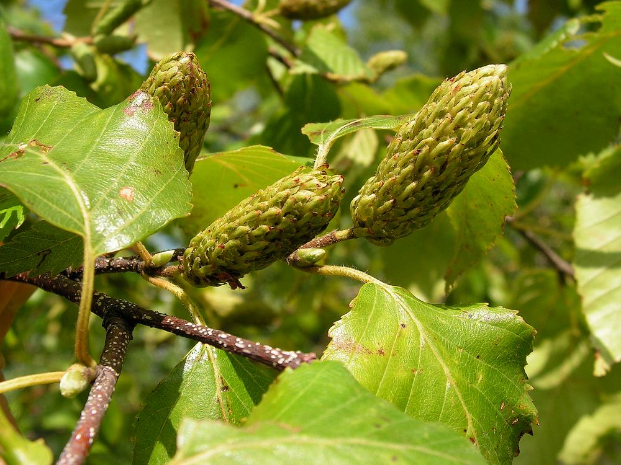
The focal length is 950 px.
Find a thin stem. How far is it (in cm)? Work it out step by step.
Position in the image: (171, 323)
Endpoints: (9, 278), (315, 358)
Apparent size = √((315 − 9)² + (358 − 278)²) = 316 px
Real size ≈ 3.8 cm
Depth = focal length × real size ÷ apparent size = 950 × 3.8 ÷ 316 = 11.4 cm
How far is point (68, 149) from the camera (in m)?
0.12
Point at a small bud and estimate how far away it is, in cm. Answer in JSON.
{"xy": [305, 256], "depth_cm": 12.4}
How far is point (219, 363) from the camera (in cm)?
12.6
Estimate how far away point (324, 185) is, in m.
0.11
